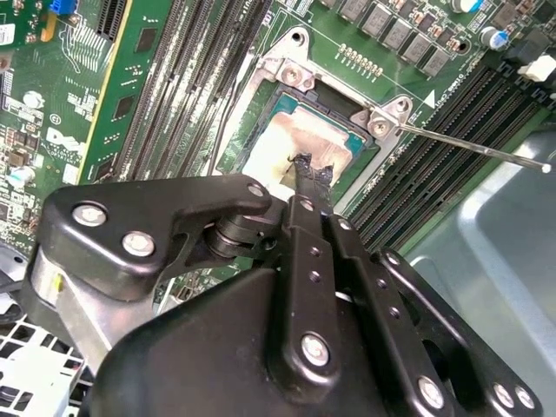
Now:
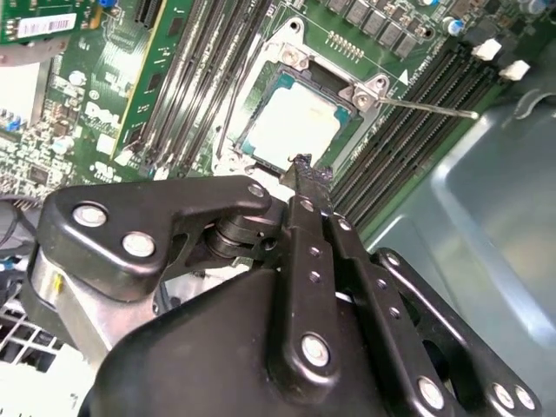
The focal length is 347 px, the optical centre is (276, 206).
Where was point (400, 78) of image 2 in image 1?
[425, 100]
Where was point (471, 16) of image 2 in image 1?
[517, 26]
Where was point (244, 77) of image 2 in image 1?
[235, 100]
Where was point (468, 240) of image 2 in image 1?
[512, 303]
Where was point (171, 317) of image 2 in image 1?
on the gripper
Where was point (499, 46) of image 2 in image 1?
[555, 64]
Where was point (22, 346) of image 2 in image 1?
out of view
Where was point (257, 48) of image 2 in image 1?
[251, 65]
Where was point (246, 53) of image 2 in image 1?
[237, 71]
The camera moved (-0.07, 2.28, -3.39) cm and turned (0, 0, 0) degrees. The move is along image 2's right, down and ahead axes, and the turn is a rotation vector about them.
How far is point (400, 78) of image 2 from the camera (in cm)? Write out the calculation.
Match in image 1: (425, 100)
Lens distortion: small
Without the rotation = (425, 100) rotated by (0, 0, 0) degrees = (425, 100)
Disparity in x = 425 - 400 = 25 px
Pixels from centre = 425 - 276 = 149 px
Depth = (focal length * move right - pixels from centre * move ahead) / disparity = (347 * (-0.07) - 149 * (-3.39)) / 25 = (-24.29 - (-505.11)) / 25 = 480.82 / 25 = 19.2 cm
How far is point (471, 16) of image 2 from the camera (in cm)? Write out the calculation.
Match in image 1: (517, 26)
Lens distortion: small
Without the rotation = (517, 26) rotated by (0, 0, 0) degrees = (517, 26)
Disparity in x = 517 - 471 = 46 px
Pixels from centre = 517 - 276 = 241 px
Depth = (focal length * move right - pixels from centre * move ahead) / disparity = (347 * (-0.07) - 241 * (-3.39)) / 46 = (-24.29 - (-816.99)) / 46 = 792.7 / 46 = 17.2 cm
